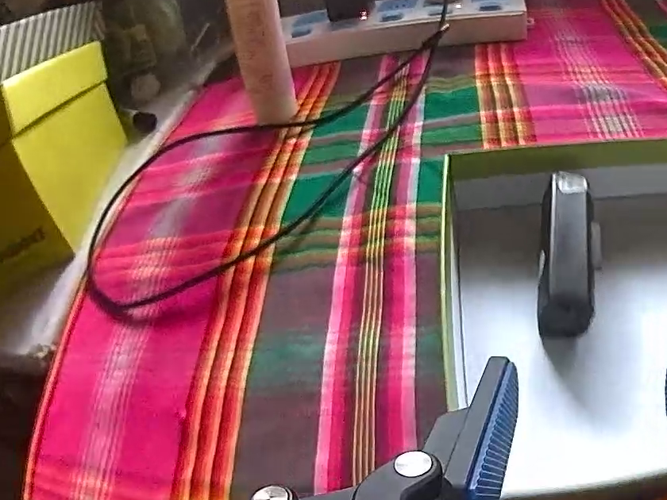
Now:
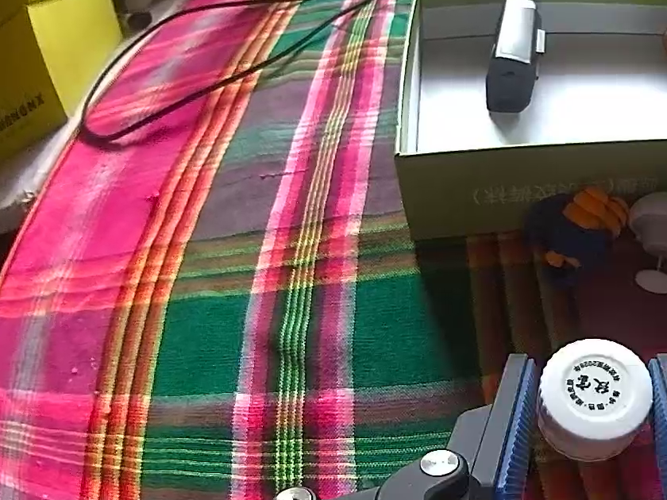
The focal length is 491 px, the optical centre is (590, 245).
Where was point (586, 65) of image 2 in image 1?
[645, 253]
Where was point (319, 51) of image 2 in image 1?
[339, 217]
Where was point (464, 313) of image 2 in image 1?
out of view
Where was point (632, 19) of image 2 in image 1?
out of view
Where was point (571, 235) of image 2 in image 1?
out of view
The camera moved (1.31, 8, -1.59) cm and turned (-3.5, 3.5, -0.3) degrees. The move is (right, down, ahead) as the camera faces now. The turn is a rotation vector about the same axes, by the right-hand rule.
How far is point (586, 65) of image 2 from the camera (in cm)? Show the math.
Same point in image 1: (645, 253)
Lens distortion: too large to triangulate
Depth by eye ≈ 23.2 cm
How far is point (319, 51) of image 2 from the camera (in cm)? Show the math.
Same point in image 1: (339, 217)
Lens distortion: too large to triangulate
Depth by eye ≈ 22.6 cm
